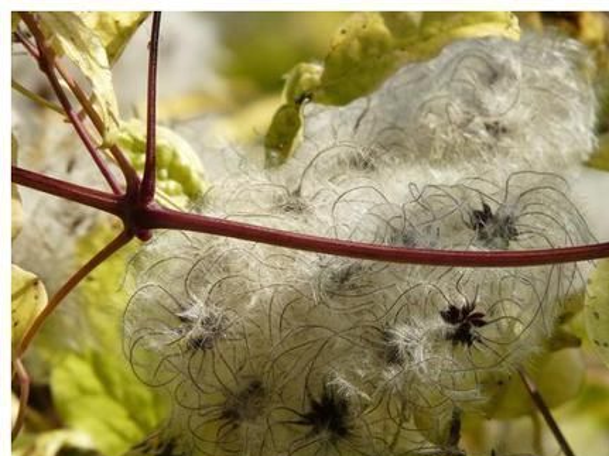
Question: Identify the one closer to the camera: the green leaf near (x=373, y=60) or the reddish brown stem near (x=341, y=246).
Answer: The reddish brown stem is closest.

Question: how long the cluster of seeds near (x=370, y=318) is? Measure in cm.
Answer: Estimated 11.3 centimetres.

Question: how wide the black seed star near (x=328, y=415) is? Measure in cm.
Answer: Close to 1.1 centimetres.

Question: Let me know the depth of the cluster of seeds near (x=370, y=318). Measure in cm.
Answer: Looks like 37.0 centimetres.

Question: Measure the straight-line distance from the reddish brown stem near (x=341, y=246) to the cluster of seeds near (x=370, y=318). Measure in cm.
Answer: Close to 2.1 centimetres.

